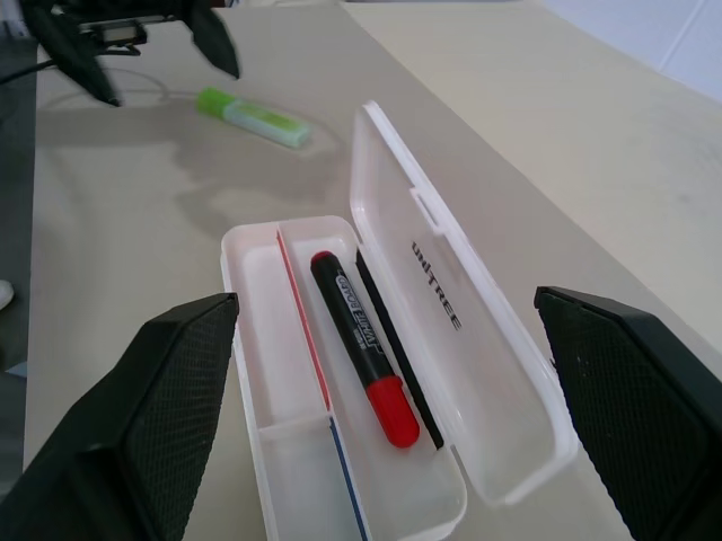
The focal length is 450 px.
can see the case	yes
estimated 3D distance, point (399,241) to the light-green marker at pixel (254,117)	22 centimetres
